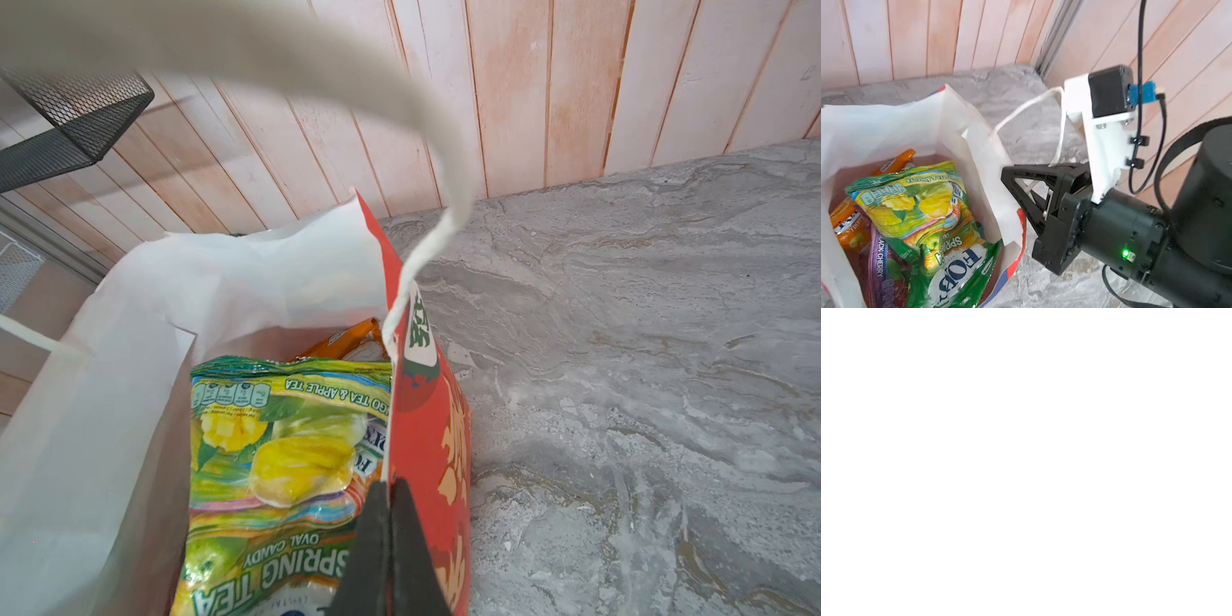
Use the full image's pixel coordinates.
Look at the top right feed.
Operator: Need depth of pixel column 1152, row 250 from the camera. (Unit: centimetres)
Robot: 18.5 centimeters.
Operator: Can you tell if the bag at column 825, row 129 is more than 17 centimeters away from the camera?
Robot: Yes.
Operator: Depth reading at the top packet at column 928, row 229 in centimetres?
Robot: 25.7 centimeters.
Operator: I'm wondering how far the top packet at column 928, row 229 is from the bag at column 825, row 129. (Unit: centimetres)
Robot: 12.1 centimeters.
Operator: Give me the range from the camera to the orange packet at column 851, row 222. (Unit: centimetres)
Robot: 26.5 centimeters.
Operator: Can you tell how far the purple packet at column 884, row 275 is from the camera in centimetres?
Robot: 25.3 centimeters.
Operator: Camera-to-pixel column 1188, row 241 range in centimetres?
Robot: 15.4 centimeters.
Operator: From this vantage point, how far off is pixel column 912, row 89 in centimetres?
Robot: 60.4 centimeters.
